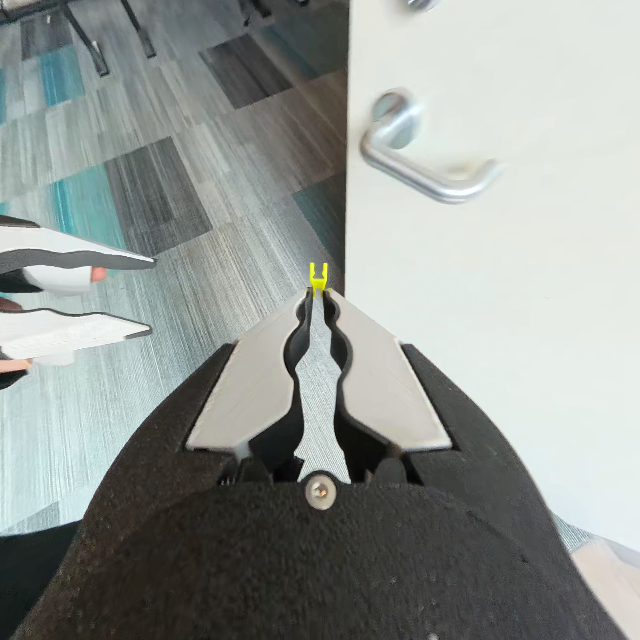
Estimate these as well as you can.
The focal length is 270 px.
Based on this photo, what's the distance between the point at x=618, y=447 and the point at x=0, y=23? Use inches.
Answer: About 210 inches, straight-line.
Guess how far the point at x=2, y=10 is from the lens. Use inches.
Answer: Estimated at 103 inches.
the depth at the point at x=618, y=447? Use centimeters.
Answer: Maybe 42 centimeters.
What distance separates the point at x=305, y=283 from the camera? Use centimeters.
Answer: Roughly 127 centimeters.
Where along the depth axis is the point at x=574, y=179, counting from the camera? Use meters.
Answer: Looks like 0.22 meters.
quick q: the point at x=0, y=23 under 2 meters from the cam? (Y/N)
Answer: N
